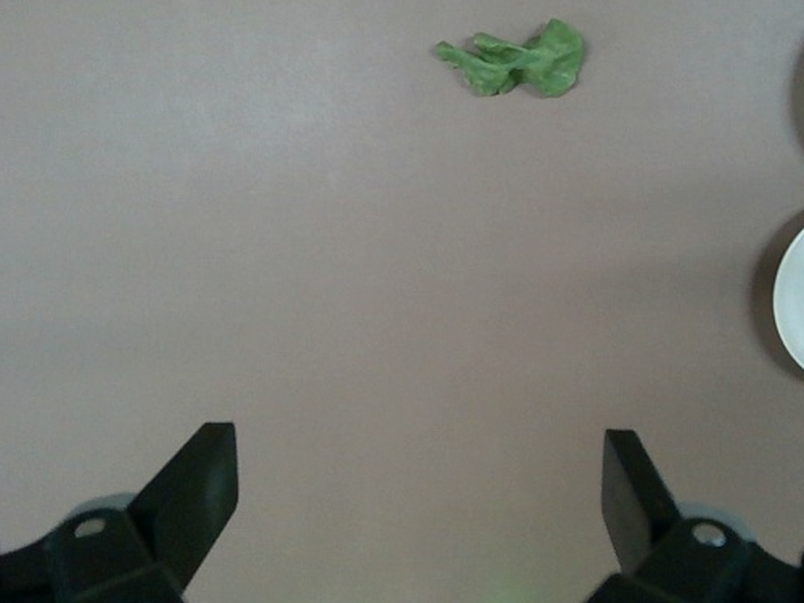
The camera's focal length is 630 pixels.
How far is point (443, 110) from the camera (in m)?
0.604
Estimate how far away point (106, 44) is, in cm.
60.8
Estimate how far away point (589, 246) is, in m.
0.618
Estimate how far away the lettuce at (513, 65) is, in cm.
57.8
